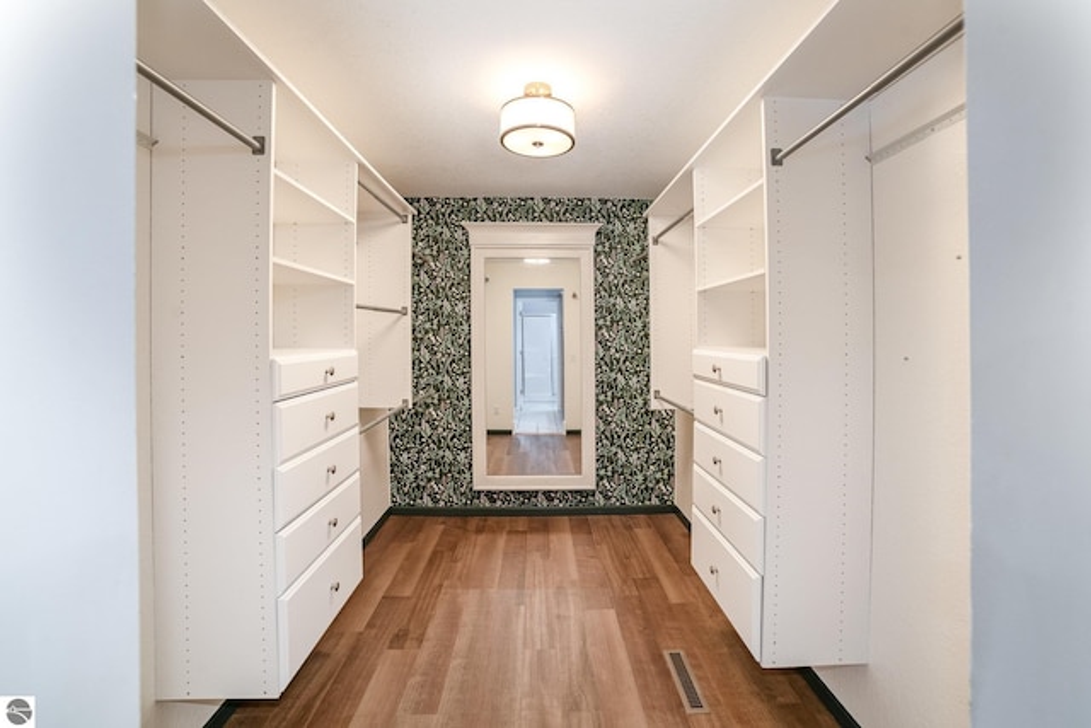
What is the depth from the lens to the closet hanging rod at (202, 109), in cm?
114.2
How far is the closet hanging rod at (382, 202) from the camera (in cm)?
257.0
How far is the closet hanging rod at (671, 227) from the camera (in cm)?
283.4
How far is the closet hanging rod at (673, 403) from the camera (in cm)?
287.6
